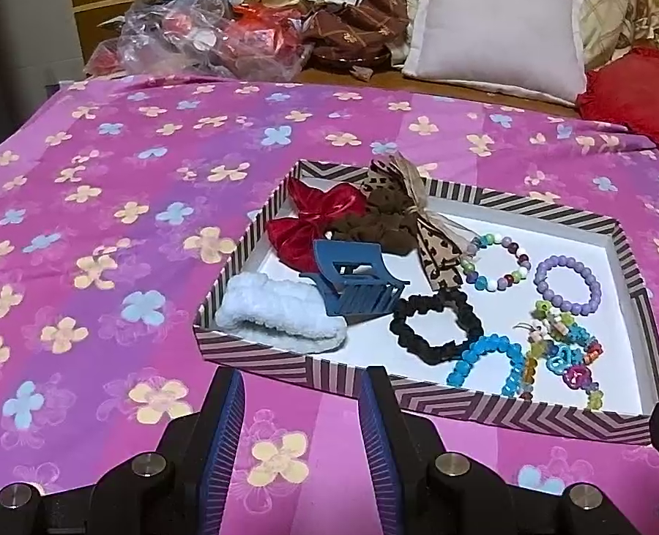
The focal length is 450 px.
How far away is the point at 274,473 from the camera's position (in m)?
0.24

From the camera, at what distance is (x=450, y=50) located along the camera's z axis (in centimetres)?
82.9

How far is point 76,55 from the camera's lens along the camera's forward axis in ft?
4.04

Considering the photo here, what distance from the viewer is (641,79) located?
687 millimetres

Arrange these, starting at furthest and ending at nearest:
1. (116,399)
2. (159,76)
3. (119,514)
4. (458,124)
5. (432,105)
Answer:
(159,76)
(432,105)
(458,124)
(116,399)
(119,514)

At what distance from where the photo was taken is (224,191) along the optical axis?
46.7 centimetres

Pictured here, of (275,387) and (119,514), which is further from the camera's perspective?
(275,387)

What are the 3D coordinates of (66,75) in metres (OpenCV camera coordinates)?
(-0.918, -0.681, 1.291)

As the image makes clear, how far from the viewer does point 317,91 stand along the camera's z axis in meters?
0.70

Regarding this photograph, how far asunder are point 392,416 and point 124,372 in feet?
0.83

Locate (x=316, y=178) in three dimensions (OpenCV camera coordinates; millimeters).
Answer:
(-12, -89, 443)

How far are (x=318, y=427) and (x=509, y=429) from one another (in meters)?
0.12

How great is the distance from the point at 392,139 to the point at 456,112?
13.9 centimetres

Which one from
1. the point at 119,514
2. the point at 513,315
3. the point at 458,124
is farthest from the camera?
the point at 458,124

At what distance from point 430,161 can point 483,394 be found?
0.34 m

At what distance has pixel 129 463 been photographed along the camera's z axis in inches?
2.96

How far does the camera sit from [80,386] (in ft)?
0.92

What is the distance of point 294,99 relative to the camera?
2.193ft

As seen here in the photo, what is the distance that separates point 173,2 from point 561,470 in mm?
1083

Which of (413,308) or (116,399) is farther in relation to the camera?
(413,308)

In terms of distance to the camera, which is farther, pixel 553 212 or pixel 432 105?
pixel 432 105

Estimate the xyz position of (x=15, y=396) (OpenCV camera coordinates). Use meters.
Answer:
(-0.232, 0.097, 0.266)

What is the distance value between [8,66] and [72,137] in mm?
1206
